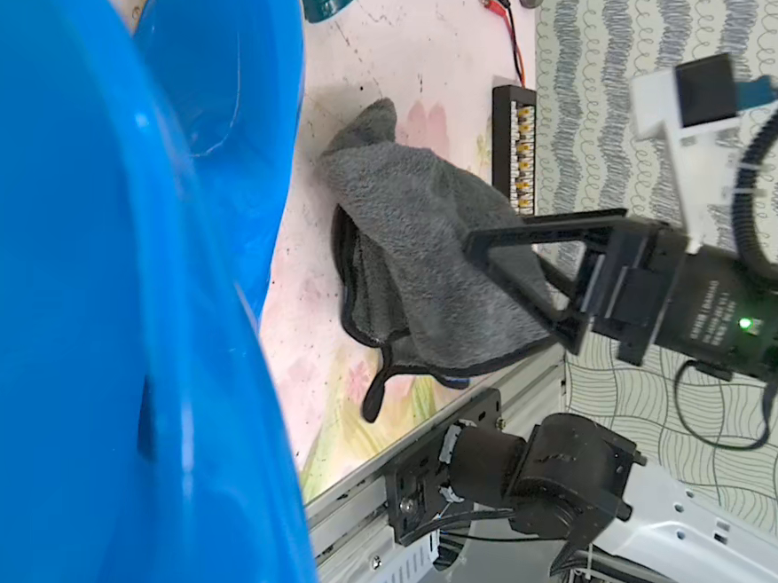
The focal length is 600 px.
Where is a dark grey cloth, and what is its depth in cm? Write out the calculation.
Pixel: (424, 257)
Edges: (381, 100), (460, 383)
Apparent size = √((460 − 381)² + (383 − 100)²) = 294 px
Actual size ≈ 18.8 cm
Distance from the camera = focal length × actual size ÷ apparent size = 600 × 18.8 ÷ 294 = 38.4 cm
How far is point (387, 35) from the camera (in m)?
0.454
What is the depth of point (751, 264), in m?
0.292
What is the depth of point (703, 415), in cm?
68.6
